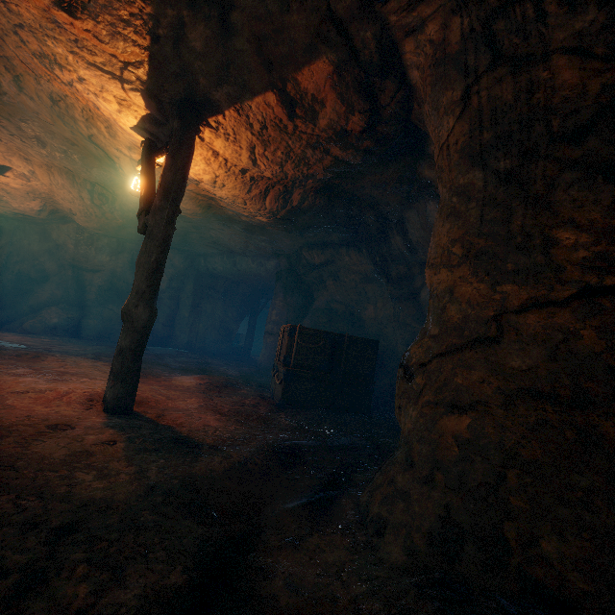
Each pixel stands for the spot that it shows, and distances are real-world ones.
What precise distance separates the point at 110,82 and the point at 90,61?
344mm

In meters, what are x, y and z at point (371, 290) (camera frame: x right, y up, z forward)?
(2.38, 0.63, 11.47)

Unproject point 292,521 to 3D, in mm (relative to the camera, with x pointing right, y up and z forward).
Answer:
(-110, -1581, 2273)

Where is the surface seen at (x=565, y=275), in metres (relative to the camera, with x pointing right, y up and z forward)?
(1.87, 0.23, 2.23)

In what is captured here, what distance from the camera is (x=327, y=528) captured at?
221cm

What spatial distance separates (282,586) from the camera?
1.63m

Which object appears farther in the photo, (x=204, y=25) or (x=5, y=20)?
(x=5, y=20)

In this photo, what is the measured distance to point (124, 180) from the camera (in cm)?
778

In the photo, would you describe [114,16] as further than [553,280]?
Yes

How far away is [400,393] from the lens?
2.90 meters

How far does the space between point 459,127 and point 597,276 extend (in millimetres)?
1814

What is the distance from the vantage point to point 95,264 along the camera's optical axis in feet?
46.2

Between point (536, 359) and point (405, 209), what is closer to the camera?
point (536, 359)

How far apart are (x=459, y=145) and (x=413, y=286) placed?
22.5ft

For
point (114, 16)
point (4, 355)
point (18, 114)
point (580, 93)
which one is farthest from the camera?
point (18, 114)

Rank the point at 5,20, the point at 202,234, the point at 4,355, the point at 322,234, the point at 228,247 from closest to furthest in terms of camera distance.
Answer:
the point at 5,20 < the point at 4,355 < the point at 322,234 < the point at 202,234 < the point at 228,247

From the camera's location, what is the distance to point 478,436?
6.68 ft

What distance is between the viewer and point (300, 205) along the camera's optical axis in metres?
7.76

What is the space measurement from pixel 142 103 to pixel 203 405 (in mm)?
5033

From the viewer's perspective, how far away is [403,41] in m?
3.51

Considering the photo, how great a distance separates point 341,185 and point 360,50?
3.62 meters

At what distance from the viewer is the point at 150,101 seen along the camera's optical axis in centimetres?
483

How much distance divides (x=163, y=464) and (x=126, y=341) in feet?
7.10
